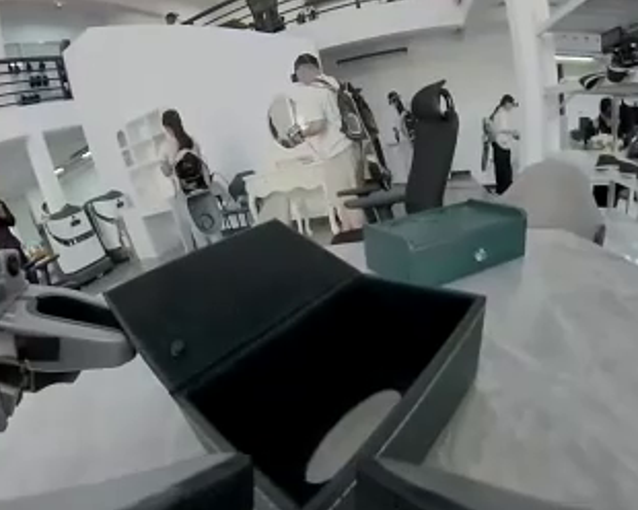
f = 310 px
- depth to the box seen at (352, 379): 1.0 feet
- farther of the spot at (464, 75) and the spot at (449, 161): The spot at (464, 75)
- nearer to lens (the spot at (486, 48) / the spot at (497, 406)): The spot at (497, 406)
